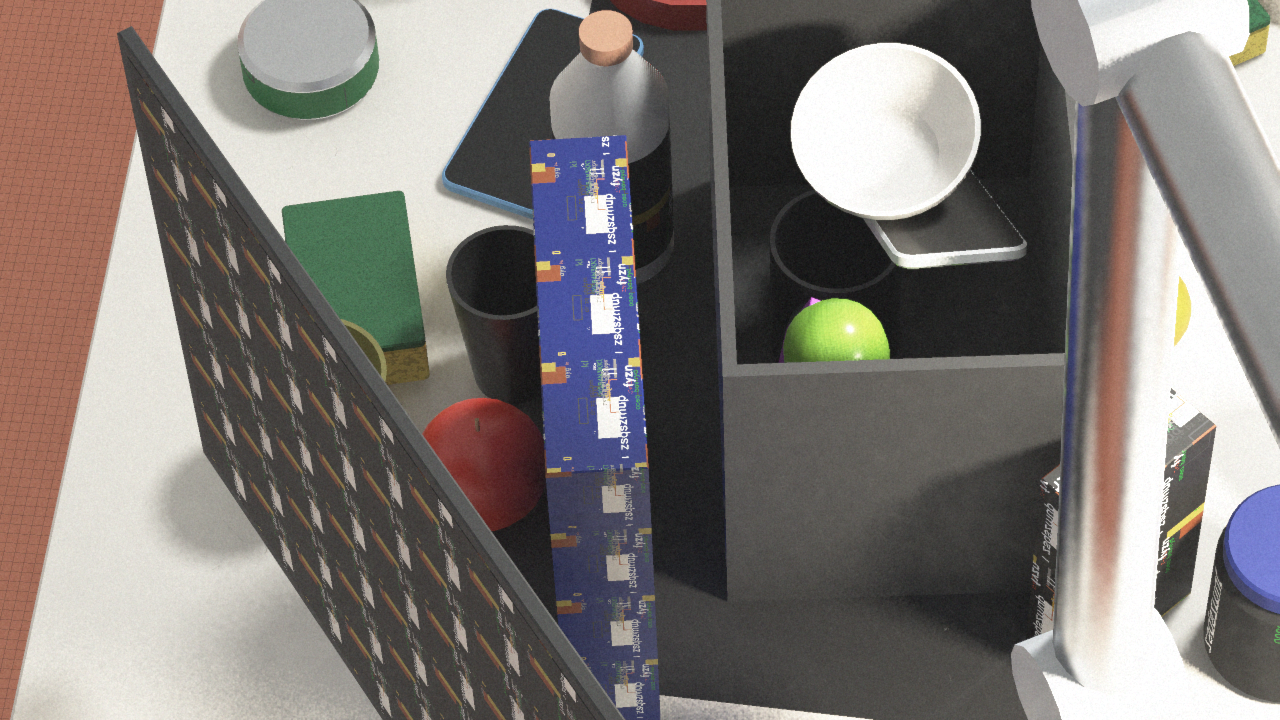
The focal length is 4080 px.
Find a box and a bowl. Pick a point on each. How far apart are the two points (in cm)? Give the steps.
Box: pixel (595, 414), depth ≈ 204.0 cm
Bowl: pixel (886, 131), depth ≈ 230.6 cm
Gap in the image plane ≈ 22.5 cm
Depth gap = 230.6 - 204.0 = 26.6 cm
Total distance = sqrt(gap in the image plane^2 + depth gap^2) = sqrt(22.5^2 + 26.6^2) = 34.8 cm
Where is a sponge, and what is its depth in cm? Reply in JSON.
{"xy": [365, 271], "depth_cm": 238.7}
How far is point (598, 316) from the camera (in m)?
2.075
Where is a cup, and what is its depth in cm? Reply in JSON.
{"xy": [498, 310], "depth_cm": 237.8}
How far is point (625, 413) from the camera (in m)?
2.040
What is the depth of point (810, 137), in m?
2.294
